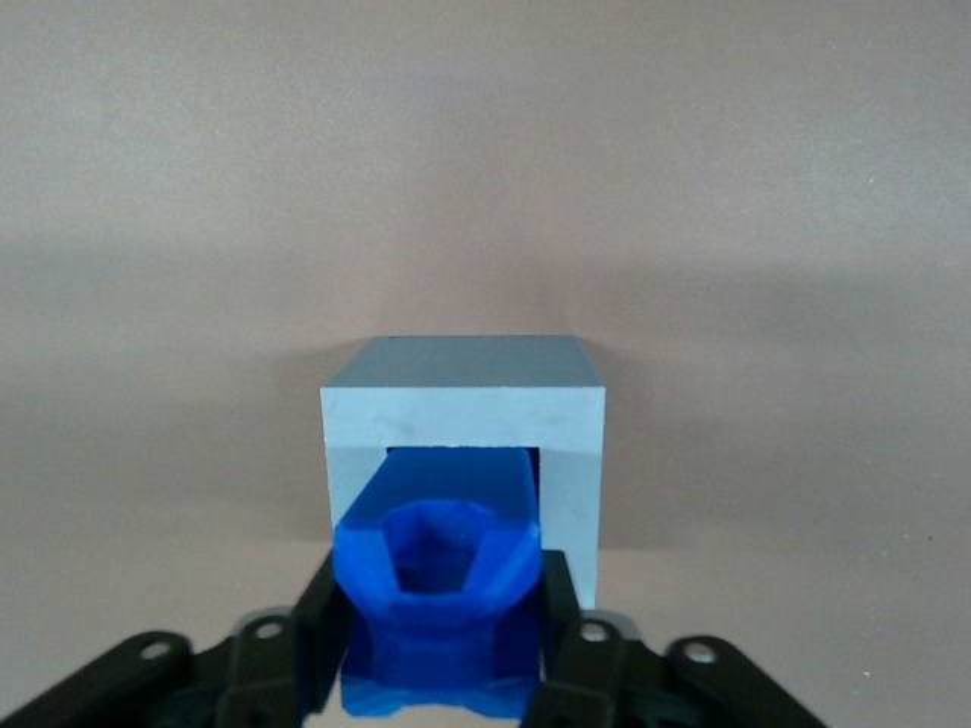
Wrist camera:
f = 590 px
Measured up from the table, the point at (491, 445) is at 0.08 metres.
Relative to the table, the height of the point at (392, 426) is 0.08 metres.
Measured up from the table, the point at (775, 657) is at 0.00 metres.
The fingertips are 0.12 metres off the table.
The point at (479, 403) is 0.08 metres above the table.
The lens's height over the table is 0.25 metres.
